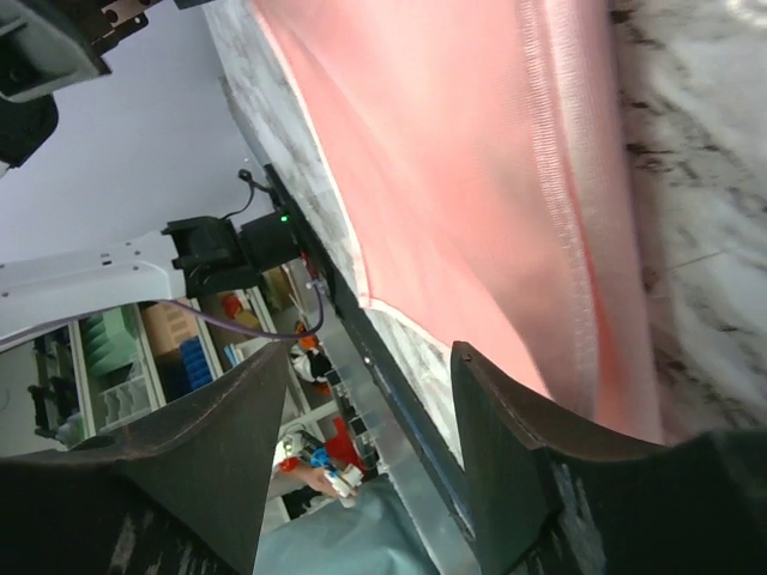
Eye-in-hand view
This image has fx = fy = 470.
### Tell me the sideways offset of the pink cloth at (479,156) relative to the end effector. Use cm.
3.4 centimeters to the right.

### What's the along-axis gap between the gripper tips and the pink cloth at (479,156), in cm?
Around 3.7 centimeters.

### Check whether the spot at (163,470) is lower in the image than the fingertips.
Yes.

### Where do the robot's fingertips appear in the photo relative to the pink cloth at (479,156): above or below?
Below.

